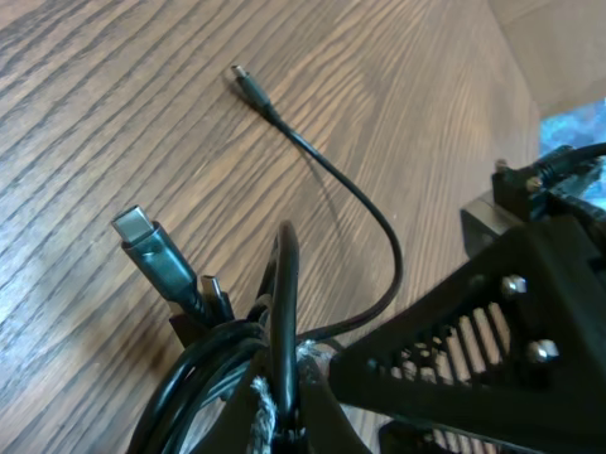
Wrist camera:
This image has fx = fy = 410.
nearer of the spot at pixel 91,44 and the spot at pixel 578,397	The spot at pixel 578,397
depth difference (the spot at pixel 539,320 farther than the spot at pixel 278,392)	3.6 centimeters
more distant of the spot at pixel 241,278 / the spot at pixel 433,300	The spot at pixel 241,278
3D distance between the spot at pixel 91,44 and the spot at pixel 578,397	21.9 centimeters
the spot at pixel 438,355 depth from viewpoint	12.9 centimeters
